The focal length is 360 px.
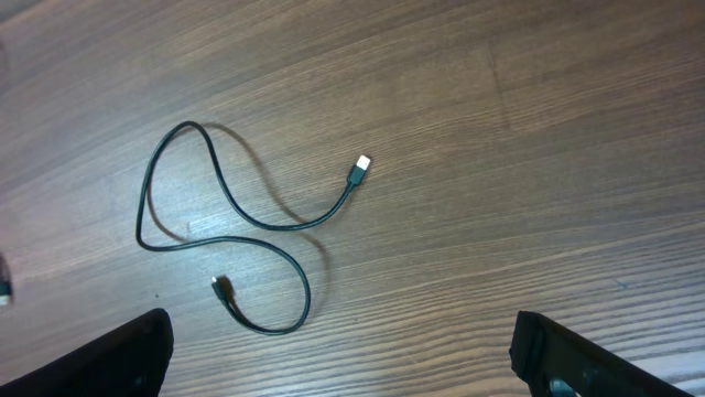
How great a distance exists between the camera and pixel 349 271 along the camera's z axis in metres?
0.381

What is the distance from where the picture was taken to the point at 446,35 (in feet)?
1.220

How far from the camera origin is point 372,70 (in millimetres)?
388

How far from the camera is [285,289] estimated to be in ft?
1.300

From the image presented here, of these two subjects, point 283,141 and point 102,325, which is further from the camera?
point 102,325

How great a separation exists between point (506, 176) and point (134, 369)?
344 millimetres

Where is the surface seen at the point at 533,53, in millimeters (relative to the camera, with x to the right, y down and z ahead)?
(183, -143, 351)

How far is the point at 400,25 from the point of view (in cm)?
38.4

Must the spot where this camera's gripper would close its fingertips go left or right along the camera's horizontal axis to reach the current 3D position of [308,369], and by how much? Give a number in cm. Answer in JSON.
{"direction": "left", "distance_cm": 4.3}

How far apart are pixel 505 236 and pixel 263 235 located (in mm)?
256

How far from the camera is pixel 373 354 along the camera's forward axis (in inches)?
14.60

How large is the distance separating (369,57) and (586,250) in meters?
0.290

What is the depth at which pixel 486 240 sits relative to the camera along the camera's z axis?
0.352 meters

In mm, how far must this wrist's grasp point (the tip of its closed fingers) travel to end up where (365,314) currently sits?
294

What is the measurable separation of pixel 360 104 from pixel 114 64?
0.343 metres

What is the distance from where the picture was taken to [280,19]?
0.416 metres

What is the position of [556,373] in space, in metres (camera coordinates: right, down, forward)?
(0.047, 0.039, 0.079)

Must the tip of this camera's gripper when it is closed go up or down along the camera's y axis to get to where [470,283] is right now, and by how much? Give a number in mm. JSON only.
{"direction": "down", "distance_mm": 51}

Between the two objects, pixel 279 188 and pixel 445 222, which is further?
pixel 279 188

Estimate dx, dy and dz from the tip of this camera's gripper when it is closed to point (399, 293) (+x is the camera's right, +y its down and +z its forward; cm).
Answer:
(5.2, 6.4, 27.3)

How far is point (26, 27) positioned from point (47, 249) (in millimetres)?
321

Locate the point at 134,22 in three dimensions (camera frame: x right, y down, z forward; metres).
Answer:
(-0.281, -0.230, 0.465)

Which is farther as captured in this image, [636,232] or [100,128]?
[100,128]

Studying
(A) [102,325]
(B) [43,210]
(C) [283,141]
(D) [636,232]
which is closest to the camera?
(D) [636,232]

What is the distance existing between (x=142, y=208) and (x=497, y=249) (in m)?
0.417

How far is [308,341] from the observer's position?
0.387 meters

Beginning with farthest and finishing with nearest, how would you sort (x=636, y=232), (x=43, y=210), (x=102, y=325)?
(x=43, y=210) > (x=102, y=325) > (x=636, y=232)
